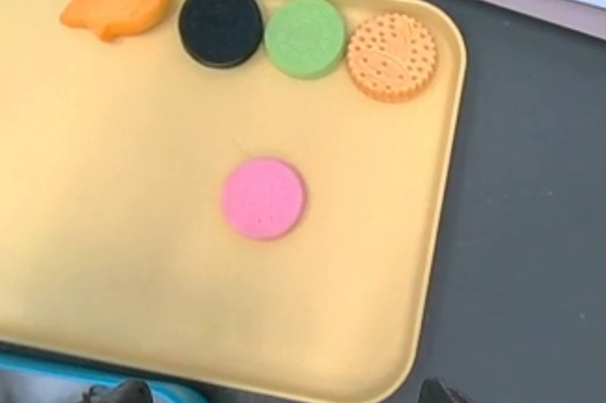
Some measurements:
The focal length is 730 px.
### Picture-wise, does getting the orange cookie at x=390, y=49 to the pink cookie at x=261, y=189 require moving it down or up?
Down

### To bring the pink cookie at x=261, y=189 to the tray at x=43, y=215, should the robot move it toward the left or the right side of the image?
Left

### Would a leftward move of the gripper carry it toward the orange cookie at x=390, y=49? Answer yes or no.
No

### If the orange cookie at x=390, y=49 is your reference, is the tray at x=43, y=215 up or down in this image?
Down

